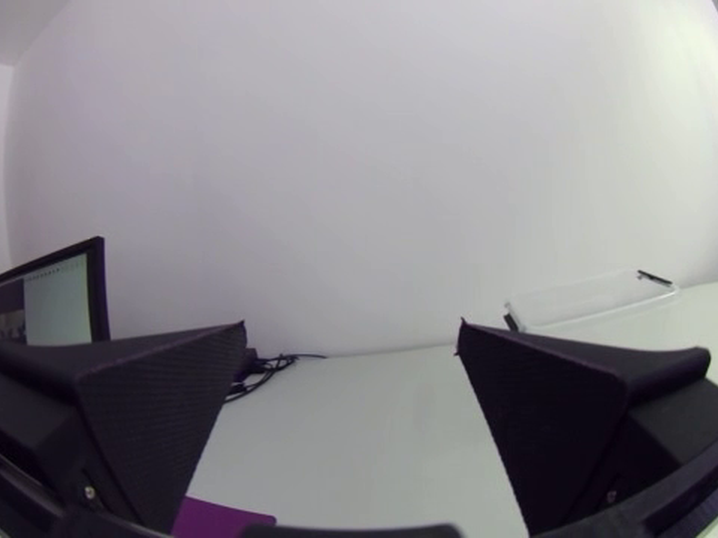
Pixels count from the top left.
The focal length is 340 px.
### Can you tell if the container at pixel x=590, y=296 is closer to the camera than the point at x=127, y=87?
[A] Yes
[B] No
A

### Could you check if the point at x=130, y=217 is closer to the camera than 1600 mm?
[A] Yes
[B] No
A

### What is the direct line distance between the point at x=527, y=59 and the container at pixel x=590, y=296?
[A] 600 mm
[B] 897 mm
A

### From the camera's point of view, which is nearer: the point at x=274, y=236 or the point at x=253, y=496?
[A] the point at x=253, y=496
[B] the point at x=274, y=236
A

